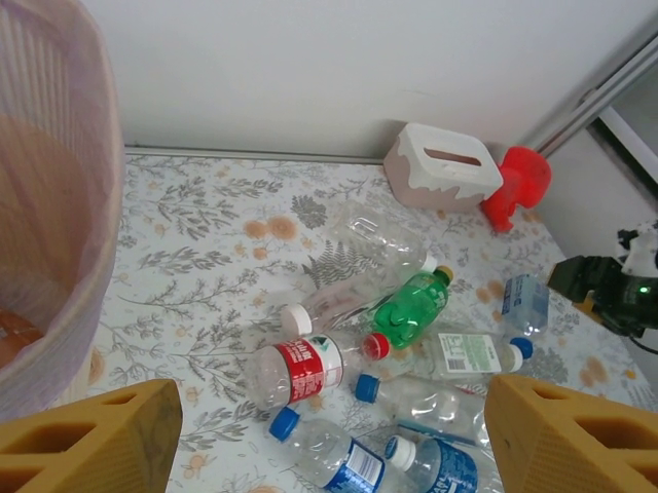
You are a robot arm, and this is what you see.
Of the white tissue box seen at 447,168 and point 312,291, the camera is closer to point 312,291.
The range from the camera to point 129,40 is 0.463 meters.
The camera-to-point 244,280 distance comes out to 0.504 meters.
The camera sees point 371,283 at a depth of 0.506 meters.
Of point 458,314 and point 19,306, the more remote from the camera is point 458,314.
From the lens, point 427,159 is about 0.661 meters away.
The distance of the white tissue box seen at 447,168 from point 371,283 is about 0.281 meters.
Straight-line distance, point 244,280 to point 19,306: 0.227 meters.
